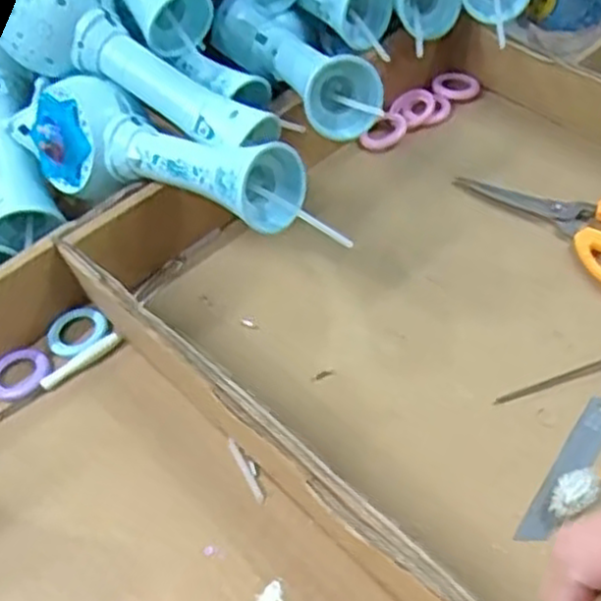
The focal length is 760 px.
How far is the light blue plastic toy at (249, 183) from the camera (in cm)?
47.0
